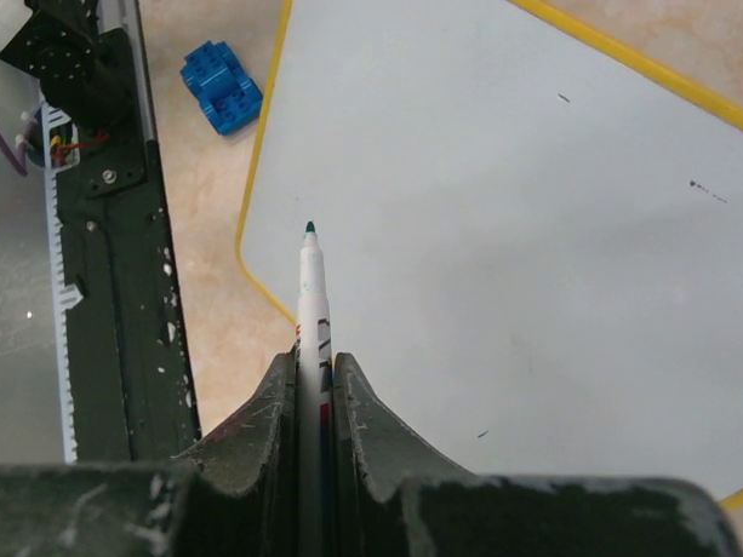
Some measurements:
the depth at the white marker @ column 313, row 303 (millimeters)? 151 mm
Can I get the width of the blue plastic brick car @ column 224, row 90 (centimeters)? 5.4 cm
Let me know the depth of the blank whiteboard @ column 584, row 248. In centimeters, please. 24.8 cm
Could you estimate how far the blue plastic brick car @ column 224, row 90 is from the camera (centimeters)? 50.7 cm
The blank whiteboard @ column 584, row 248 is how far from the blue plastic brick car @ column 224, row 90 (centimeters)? 38.6 cm
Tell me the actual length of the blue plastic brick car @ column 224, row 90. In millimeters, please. 91 mm
